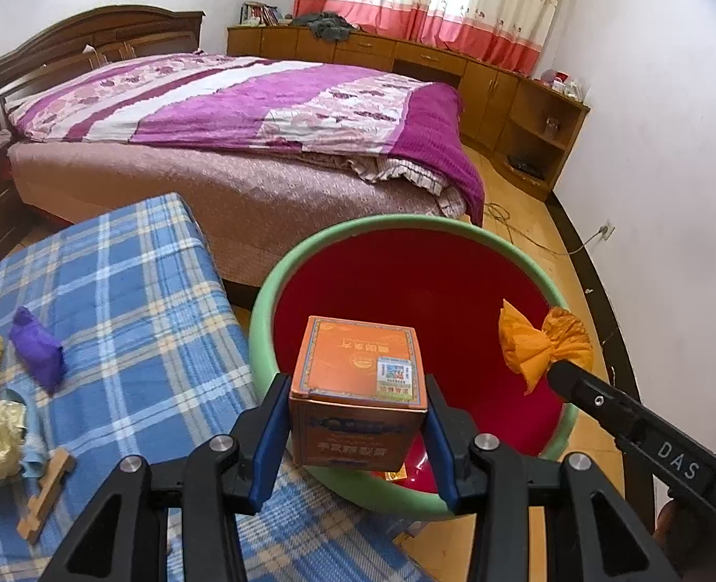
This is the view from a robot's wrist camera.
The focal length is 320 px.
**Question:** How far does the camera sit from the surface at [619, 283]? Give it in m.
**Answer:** 1.05 metres

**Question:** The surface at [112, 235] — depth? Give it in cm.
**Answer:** 26 centimetres

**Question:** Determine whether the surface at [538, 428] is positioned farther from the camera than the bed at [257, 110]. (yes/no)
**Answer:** no

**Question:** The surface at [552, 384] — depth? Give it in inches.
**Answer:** 6 inches

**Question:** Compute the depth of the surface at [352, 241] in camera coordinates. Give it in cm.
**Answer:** 27 centimetres

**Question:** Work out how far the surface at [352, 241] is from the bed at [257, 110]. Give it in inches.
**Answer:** 23 inches

